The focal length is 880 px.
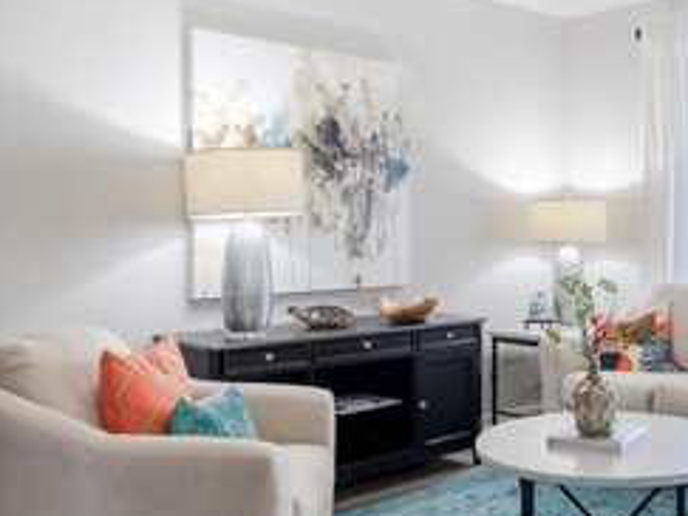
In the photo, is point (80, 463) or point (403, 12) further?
point (403, 12)

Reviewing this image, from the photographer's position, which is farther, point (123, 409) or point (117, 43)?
point (117, 43)

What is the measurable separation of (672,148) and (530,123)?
97 cm

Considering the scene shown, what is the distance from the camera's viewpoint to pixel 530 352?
5.31 metres

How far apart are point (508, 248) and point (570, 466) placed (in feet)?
9.56

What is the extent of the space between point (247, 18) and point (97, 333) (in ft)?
6.14

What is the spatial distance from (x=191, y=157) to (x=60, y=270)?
683 millimetres

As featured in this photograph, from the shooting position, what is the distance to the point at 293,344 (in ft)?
12.8

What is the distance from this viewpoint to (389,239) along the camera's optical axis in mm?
4824

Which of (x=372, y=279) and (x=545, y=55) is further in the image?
(x=545, y=55)

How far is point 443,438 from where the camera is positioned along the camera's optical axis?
14.4 ft

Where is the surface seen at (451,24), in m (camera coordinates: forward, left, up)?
(5.15, -0.65, 1.38)

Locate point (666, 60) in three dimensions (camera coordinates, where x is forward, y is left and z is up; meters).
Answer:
(4.97, -1.92, 1.18)

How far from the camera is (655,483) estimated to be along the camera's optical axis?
7.86 ft

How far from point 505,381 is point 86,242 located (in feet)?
8.44

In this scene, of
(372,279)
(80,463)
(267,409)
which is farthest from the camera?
(372,279)

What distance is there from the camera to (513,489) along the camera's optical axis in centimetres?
389

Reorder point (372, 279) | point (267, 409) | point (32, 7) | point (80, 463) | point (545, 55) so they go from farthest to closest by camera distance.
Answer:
point (545, 55) > point (372, 279) > point (32, 7) > point (267, 409) > point (80, 463)

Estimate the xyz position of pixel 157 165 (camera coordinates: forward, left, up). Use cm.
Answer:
(412, 78, 41)

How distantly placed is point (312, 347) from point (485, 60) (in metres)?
2.31

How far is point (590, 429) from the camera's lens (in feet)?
9.35

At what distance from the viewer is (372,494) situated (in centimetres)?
400

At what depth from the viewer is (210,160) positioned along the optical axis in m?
3.90
